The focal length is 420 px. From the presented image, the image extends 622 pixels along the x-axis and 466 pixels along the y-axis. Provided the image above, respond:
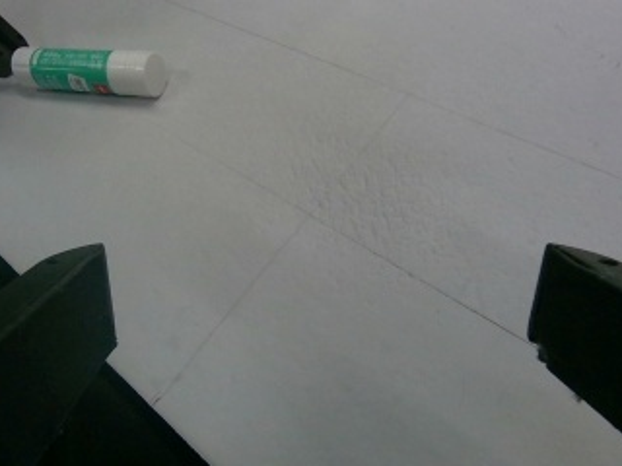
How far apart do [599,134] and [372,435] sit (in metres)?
0.18

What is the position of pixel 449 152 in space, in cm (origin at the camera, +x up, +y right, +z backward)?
(4.0, 6.9, -21.7)

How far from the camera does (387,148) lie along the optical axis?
221 mm

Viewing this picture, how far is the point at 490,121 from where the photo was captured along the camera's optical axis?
224mm

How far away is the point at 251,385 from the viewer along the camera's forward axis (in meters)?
0.17

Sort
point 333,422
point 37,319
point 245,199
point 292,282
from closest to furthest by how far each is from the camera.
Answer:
point 37,319
point 333,422
point 292,282
point 245,199

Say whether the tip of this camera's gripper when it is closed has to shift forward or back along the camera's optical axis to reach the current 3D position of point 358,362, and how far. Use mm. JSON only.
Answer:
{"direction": "forward", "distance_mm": 60}

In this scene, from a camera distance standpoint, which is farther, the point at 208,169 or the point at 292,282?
the point at 208,169

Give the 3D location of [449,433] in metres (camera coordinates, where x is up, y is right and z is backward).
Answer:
(-0.074, 0.050, -0.158)

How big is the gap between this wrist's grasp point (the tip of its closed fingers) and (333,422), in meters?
0.08

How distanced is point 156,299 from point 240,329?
4.3cm

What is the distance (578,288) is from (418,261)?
110 millimetres

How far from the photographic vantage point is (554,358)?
0.09 m

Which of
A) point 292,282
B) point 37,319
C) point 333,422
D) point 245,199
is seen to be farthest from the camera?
point 245,199

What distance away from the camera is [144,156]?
0.23 m

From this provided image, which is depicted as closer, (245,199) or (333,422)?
(333,422)

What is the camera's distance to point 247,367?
175 millimetres

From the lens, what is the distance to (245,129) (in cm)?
23.6

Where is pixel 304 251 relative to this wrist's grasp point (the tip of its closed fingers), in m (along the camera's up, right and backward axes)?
(-0.002, -0.004, -0.085)

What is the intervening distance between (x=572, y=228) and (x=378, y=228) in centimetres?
8.3

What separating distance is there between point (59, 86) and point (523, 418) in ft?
0.99

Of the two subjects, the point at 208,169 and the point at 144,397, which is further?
the point at 208,169

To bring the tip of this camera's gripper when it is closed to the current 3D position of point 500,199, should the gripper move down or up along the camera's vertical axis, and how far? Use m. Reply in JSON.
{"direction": "up", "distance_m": 0.022}

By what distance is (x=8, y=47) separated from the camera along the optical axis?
254 millimetres

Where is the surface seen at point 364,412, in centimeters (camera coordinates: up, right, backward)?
(-6.9, 2.0, -16.3)

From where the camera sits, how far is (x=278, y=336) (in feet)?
0.59
